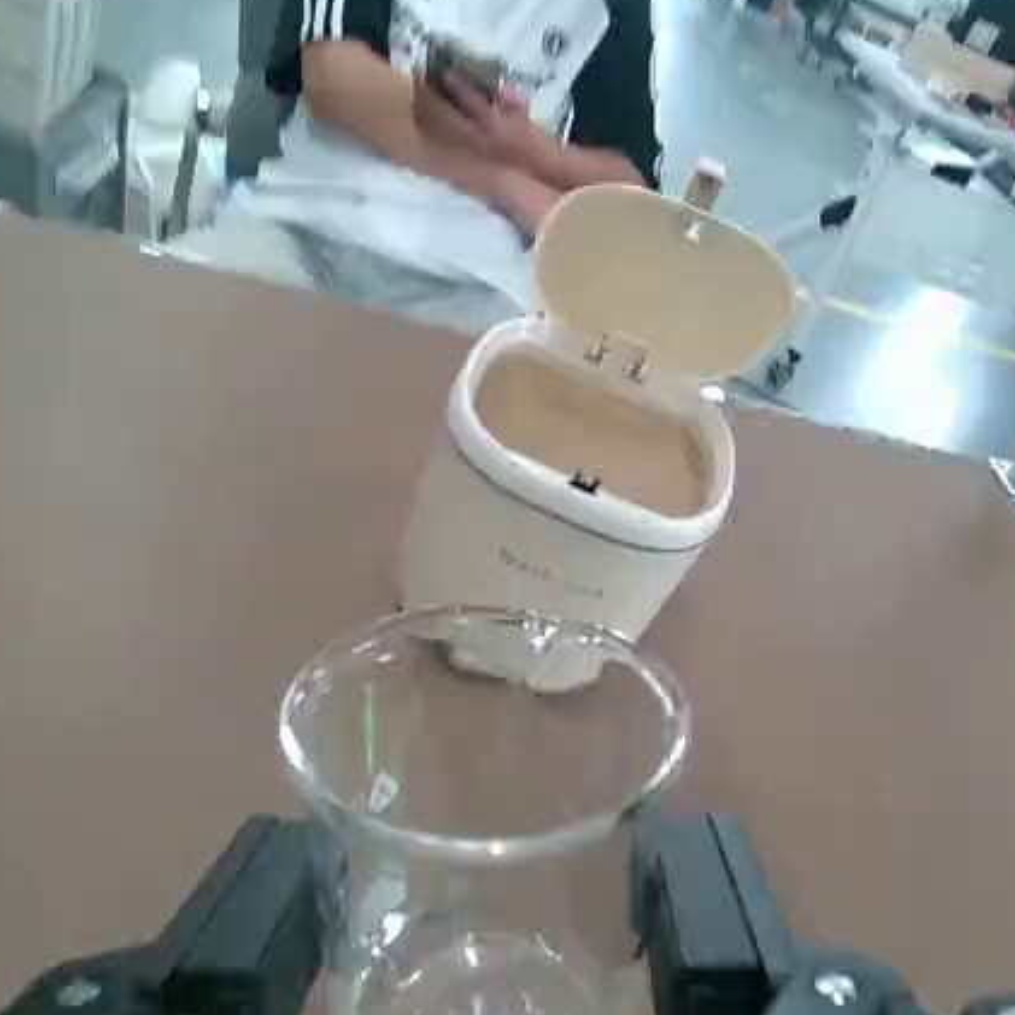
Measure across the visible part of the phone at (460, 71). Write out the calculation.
Actual size ~ 7.7 cm
Opposite edges: (428, 62), (502, 83)
Size in pixels = sqrt((502 - 428)**2 + (83 - 62)**2) = 77 px
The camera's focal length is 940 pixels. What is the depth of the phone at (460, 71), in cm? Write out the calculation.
Distance from the camera = focal length * actual size / size in pixels = 940 * 7.7 / 77 = 94.0 cm
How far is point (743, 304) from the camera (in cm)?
40.2
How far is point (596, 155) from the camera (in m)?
1.16
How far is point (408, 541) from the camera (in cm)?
45.1
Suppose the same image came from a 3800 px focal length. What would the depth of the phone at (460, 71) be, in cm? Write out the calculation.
Distance from the camera = focal length * actual size / size in pixels = 3800 * 7.7 / 77 = 380.0 cm
